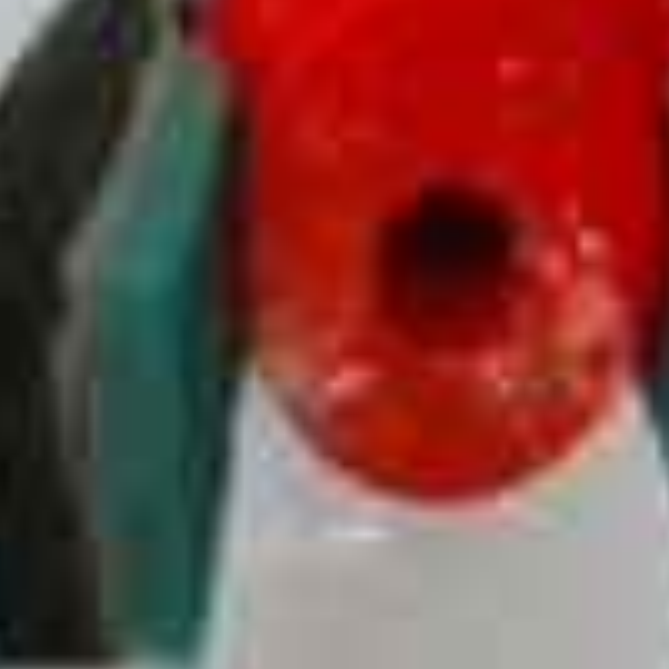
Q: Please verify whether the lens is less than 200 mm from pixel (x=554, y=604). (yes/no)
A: no
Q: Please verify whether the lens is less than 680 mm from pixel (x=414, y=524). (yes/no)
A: yes
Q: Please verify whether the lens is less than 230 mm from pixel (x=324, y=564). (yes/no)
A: no
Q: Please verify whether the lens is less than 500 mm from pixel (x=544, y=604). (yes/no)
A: yes
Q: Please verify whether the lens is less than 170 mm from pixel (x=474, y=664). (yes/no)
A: no
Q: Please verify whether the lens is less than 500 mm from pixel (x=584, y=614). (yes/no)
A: yes
